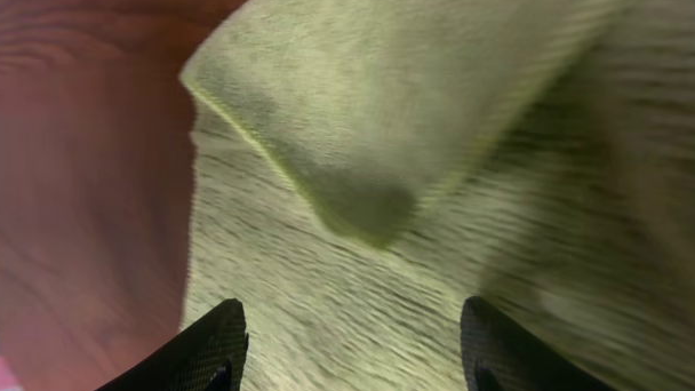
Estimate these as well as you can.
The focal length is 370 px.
> Determine whether pixel 466,113 is positioned farther from the camera than pixel 215,125. (Y/N)
N.
> How far away does pixel 601,349 sit from the point where this was shot (centimeters)?
9
> If you stretched a string from pixel 511,142 straight to pixel 113,170, how long would it be (centimeters)?
24
> Next, the distance between pixel 364,148 and pixel 601,349. Give it in centimeters.
8
> Could you estimate how far pixel 113,170 is from the camera (centimeters)?
23
> For this image, determine the depth of pixel 384,209. Give it in centimeters.
11
> does pixel 364,148 sit further than 7.5 cm away from the lens
(Y/N)
Y.
